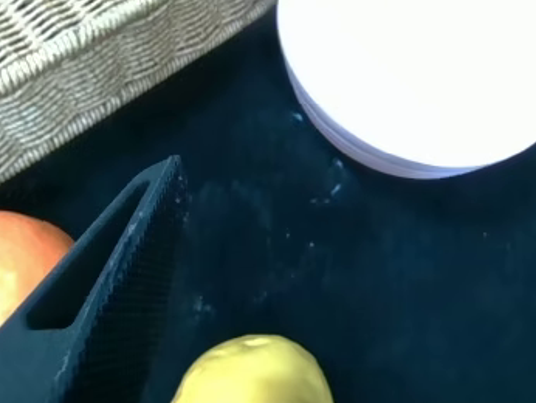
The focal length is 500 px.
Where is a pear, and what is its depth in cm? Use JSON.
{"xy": [251, 400], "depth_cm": 18.0}
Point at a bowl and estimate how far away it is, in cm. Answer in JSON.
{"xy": [426, 53], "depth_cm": 27.0}
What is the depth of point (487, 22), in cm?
27.9
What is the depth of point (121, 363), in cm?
8.4
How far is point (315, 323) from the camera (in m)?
0.252
